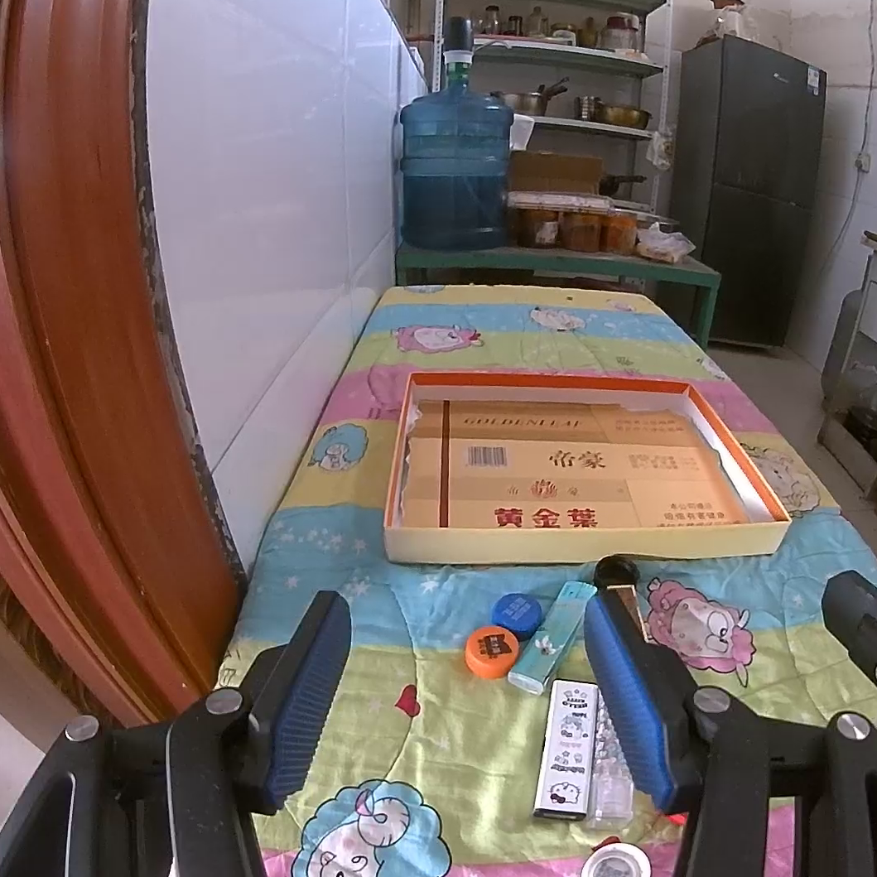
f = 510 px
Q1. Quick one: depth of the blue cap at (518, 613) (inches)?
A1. 11.5

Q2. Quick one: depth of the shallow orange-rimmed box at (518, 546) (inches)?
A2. 12.8

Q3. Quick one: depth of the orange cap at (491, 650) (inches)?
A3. 10.7

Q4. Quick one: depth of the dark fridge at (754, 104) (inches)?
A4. 57.6

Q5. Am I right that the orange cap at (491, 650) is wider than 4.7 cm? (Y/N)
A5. N

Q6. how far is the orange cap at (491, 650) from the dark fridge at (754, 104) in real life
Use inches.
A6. 91.8

